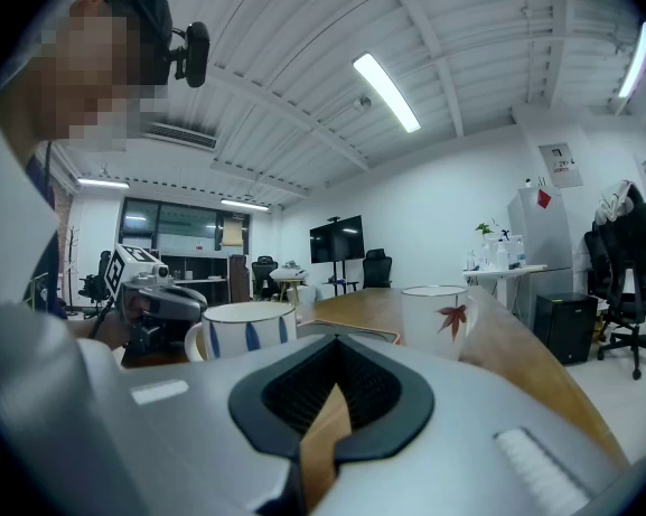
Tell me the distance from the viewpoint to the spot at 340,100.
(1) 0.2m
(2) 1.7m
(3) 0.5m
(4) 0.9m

(2)

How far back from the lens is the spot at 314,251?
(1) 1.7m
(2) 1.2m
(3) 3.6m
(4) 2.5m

(3)

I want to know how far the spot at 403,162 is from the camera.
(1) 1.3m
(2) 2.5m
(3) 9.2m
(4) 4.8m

(2)

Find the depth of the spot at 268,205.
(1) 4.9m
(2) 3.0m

(1)

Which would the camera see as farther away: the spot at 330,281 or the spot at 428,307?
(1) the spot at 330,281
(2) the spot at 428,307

(1)

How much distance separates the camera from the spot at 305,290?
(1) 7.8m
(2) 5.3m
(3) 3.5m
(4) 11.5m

(3)

